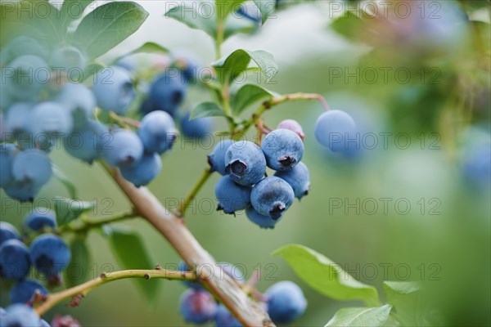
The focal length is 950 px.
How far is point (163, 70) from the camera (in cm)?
42.0
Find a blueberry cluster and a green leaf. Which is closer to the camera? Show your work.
Blueberry cluster: at (210, 311), depth ~ 40.7 cm
Green leaf: at (326, 275), depth ~ 36.2 cm
Comparison: 36.2 < 40.7
Closer: green leaf
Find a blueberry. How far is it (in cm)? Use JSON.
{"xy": [114, 89], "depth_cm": 33.6}
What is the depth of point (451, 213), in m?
0.207
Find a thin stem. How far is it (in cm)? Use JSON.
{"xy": [109, 279], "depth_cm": 29.8}
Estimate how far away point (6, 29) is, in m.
0.329
